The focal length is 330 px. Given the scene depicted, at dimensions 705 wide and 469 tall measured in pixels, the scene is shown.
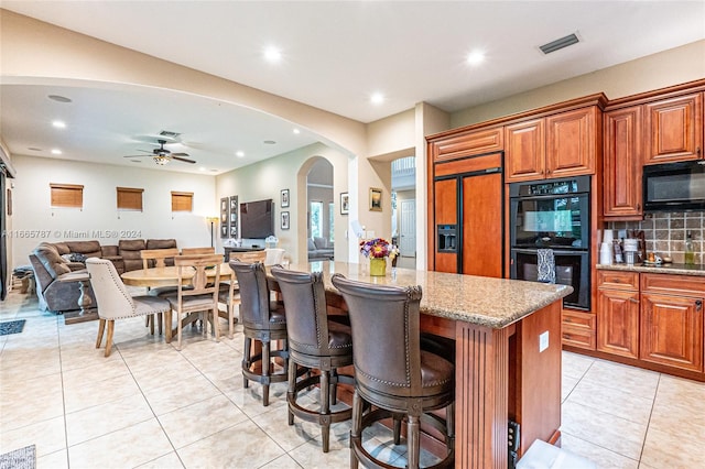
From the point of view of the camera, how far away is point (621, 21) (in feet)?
8.56

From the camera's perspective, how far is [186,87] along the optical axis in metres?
3.35

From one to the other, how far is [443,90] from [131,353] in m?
4.49

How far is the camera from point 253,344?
9.98ft

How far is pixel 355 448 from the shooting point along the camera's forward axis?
1581 millimetres

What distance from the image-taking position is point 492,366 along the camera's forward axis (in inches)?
51.8

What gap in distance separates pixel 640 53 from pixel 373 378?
12.6ft

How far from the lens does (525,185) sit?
3.43 meters

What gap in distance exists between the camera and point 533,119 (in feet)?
11.1

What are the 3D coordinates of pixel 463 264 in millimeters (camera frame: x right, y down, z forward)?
(1306, 357, 3904)

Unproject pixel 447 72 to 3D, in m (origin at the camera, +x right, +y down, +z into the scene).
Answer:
(1.00, -1.71, 3.47)

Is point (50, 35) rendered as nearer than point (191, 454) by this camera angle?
No

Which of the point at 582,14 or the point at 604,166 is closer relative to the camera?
the point at 582,14

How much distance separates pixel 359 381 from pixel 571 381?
7.09ft

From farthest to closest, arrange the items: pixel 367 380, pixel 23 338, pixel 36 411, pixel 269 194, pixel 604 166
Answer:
pixel 269 194 → pixel 23 338 → pixel 604 166 → pixel 36 411 → pixel 367 380

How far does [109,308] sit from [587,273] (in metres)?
4.64

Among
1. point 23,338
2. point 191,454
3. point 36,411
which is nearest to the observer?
point 191,454

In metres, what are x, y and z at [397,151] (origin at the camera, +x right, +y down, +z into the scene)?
(0.65, -1.21, 4.80)

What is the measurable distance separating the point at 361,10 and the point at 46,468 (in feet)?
11.2

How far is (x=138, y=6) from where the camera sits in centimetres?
241

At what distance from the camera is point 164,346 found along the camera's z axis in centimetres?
361

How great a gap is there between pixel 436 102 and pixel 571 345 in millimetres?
3184

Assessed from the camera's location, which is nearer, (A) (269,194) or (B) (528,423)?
(B) (528,423)
